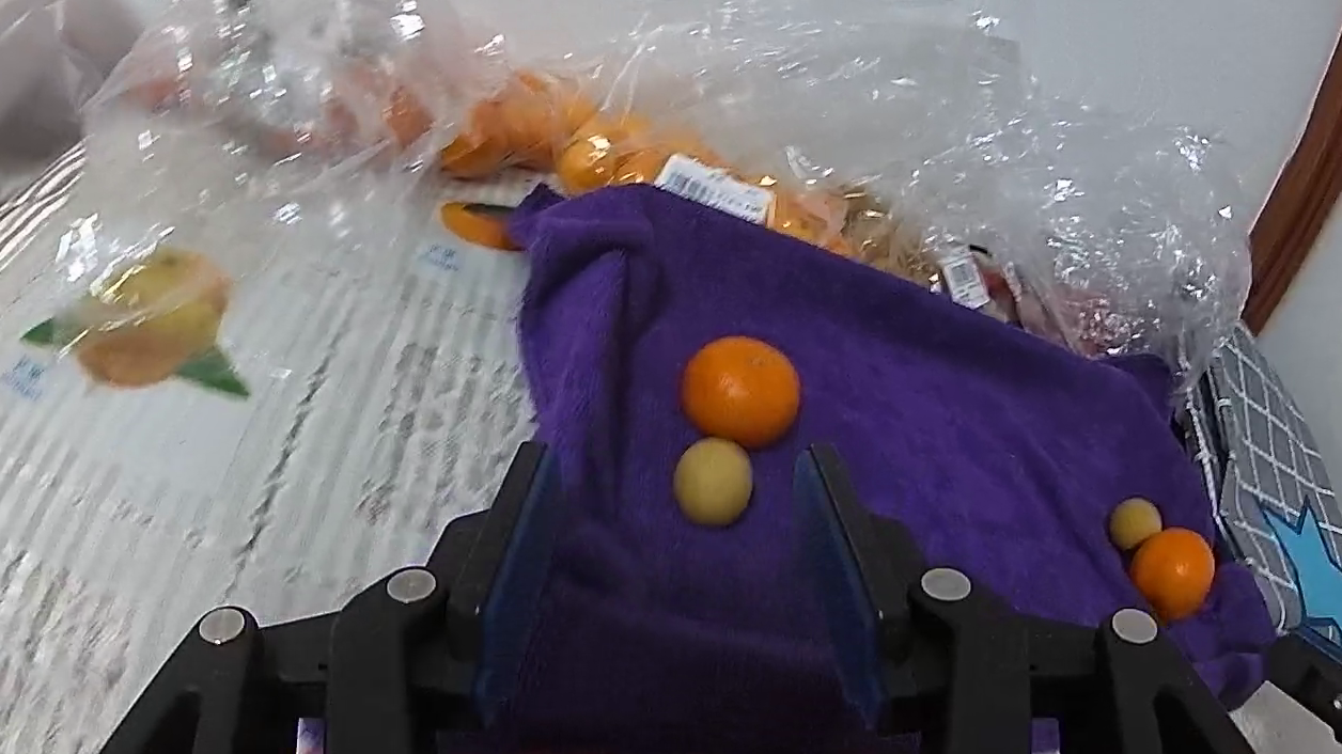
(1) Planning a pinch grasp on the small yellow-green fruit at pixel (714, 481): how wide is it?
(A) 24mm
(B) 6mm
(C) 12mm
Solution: (A) 24mm
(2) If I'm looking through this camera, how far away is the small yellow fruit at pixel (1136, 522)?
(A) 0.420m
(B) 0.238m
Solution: (B) 0.238m
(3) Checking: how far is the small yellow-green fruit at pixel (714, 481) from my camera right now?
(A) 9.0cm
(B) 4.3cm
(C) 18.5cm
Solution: (C) 18.5cm
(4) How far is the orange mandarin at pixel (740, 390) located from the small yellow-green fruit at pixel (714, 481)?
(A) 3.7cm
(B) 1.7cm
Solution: (A) 3.7cm
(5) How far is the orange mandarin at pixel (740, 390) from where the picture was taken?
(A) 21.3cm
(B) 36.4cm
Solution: (A) 21.3cm
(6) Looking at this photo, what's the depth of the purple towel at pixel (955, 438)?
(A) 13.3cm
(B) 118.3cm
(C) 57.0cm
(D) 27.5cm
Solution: (D) 27.5cm
